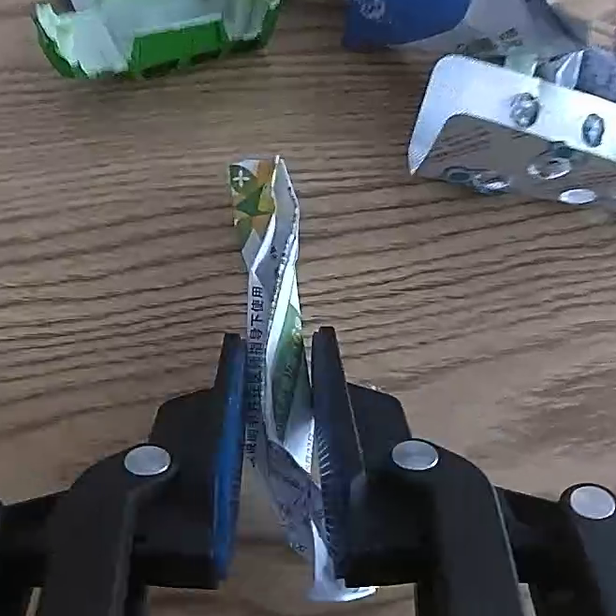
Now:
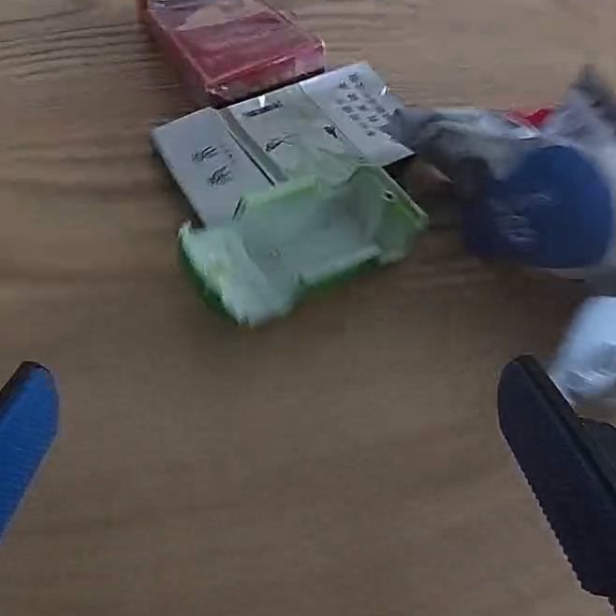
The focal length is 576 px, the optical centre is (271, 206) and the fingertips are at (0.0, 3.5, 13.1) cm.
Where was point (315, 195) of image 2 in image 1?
out of view
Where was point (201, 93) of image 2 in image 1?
out of view
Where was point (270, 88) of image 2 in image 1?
out of view
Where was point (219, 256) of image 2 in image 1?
[66, 21]
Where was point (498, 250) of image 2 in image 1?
[364, 35]
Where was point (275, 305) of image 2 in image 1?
[118, 64]
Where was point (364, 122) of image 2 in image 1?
out of view
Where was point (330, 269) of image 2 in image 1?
[165, 29]
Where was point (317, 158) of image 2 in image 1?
out of view
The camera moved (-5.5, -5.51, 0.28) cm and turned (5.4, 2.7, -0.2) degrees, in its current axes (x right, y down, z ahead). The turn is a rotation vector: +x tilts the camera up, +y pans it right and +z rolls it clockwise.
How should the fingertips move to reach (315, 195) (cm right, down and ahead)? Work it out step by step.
Match in image 1: out of view, so can't triangulate
Depth by eye ≈ 19.0 cm
Right of the camera = (x − centre x) × depth ÷ focal length = (315 − 271) × 19.0 ÷ 576 = 1.5 cm
Down from the camera = (y − centre y) × depth ÷ focal length = (195 − 206) × 19.0 ÷ 576 = -0.4 cm
From the fingertips = (right, down, depth) − fingertips = (1.5, -0.4, 19.0) − (0.0, 3.5, 13.1) = (1.5, -3.9, 5.9) cm
Between the fingers? no
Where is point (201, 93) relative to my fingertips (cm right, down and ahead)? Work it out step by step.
Match in image 1: out of view, so can't triangulate
Depth by eye ≈ 22.4 cm
Right of the camera = (x − centre x) × depth ÷ focal length = (201 − 271) × 22.4 ÷ 576 = -2.7 cm
Down from the camera = (y − centre y) × depth ÷ focal length = (93 − 206) × 22.4 ÷ 576 = -4.4 cm
From the fingertips = (right, down, depth) − fingertips = (-2.7, -4.4, 22.4) − (0.0, 3.5, 13.1) = (-2.7, -7.9, 9.3) cm
Between the fingers? no
